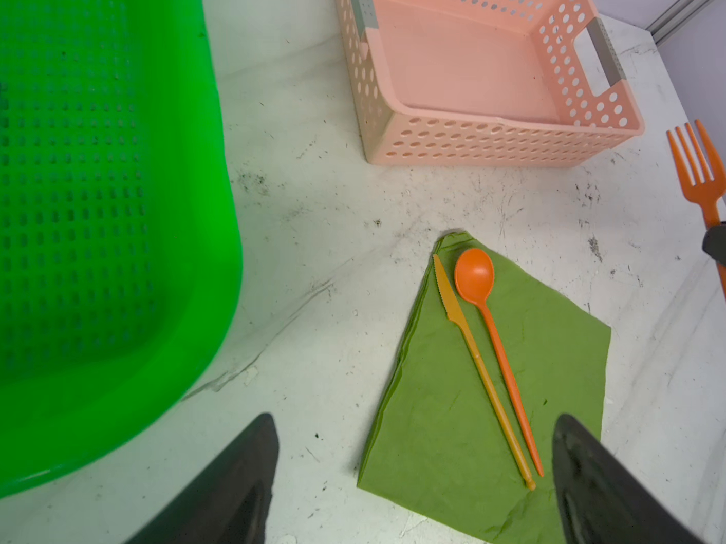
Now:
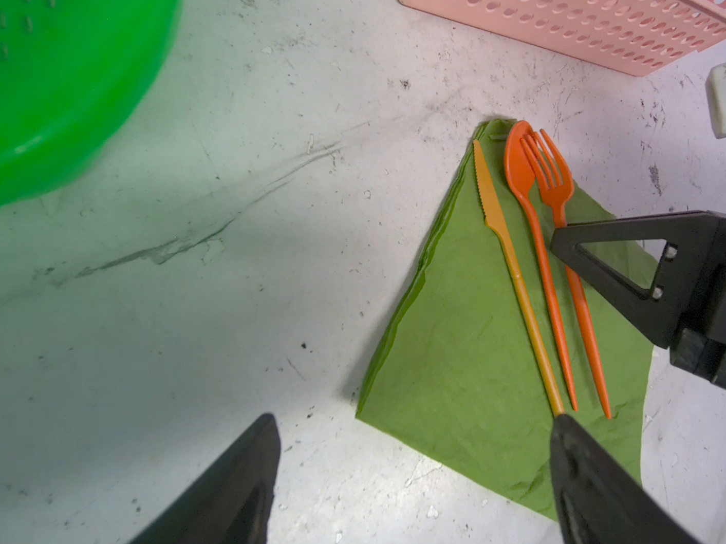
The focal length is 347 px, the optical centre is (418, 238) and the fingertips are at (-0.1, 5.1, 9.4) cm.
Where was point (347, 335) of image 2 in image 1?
[347, 423]
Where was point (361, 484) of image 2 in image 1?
[366, 538]
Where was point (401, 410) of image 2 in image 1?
[391, 476]
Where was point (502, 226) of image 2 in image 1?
[461, 318]
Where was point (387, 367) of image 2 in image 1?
[378, 444]
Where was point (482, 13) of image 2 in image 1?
[431, 159]
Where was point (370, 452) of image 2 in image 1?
[371, 512]
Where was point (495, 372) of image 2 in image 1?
[465, 437]
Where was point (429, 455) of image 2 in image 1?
[415, 511]
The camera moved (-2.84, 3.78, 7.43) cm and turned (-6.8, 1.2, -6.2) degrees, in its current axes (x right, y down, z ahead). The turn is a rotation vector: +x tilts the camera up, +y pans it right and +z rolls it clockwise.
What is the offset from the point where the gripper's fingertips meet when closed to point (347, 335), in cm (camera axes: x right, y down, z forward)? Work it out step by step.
Match in image 1: (347, 423)
Lens distortion: small, but non-square pixels can throw off triangulation
Estimated depth ≈ 16.9 cm
Right of the camera ≈ -3.5 cm
Down from the camera ≈ 4.4 cm
From the fingertips = (right, down, depth) - fingertips = (-3.5, 4.4, 16.9) - (-0.1, 5.1, 9.4) = (-3.4, -0.7, 7.5) cm
Between the fingers? no
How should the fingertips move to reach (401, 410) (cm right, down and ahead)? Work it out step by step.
Match in image 1: (391, 476)
Lens distortion: small
With the camera's turn undone = (391, 476) rotated by (6.8, -1.2, 6.2) degrees = (364, 416)
Disparity in x = 364 - 401 = -37 px
Pixels from centre = 364 - 418 = -54 px
Depth = (focal length · move right - pixels from centre · move ahead) / disparity = (347 · (-2.84) - (-54) · 7.43) / (-37) = (-985.48 - (-401.22)) / (-37) = -584.26 / (-37) = 15.8 cm
Right of the camera ≈ -0.8 cm
Down from the camera ≈ 7.3 cm
From the fingertips = (right, down, depth) - fingertips = (-0.8, 7.3, 15.8) - (-0.1, 5.1, 9.4) = (-0.7, 2.2, 6.4) cm
Between the fingers? no
